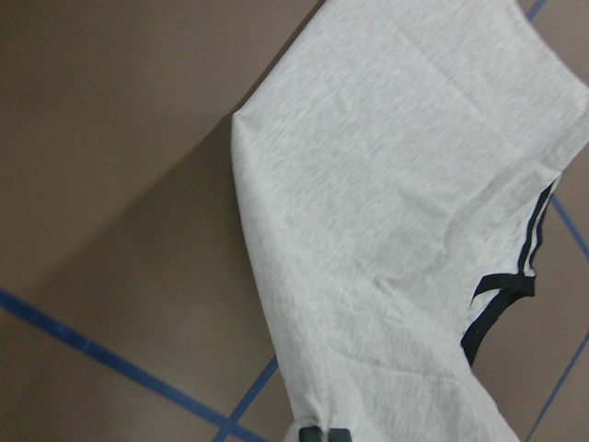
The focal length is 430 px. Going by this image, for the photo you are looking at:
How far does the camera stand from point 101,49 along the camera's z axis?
0.29 m

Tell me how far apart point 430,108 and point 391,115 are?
0.05 meters

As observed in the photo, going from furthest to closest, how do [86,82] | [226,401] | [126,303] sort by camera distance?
[226,401], [126,303], [86,82]

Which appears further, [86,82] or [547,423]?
[547,423]

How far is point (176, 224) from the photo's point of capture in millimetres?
319

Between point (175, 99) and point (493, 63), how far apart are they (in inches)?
12.77

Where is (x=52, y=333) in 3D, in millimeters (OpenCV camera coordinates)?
(-164, 75, 290)

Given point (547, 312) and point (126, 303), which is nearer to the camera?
point (126, 303)

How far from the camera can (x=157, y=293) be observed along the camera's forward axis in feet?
1.05

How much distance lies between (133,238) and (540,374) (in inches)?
20.90

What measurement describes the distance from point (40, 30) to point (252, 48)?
0.474 feet

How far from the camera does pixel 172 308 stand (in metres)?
0.33

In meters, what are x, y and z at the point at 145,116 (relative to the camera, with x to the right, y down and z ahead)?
(-0.106, -0.076, 0.304)

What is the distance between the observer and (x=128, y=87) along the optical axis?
0.979 feet

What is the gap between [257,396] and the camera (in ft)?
1.19

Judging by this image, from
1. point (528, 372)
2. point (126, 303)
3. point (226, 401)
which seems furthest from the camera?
point (528, 372)

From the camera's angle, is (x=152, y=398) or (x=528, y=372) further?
(x=528, y=372)

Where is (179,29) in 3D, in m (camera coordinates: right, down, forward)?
(-0.084, -0.140, 0.310)

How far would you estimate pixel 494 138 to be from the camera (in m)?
0.45

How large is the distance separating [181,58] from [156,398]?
255mm

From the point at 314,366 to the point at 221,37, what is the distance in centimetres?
25.0

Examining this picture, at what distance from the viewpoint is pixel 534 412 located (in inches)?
21.77

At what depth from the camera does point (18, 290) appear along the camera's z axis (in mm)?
278
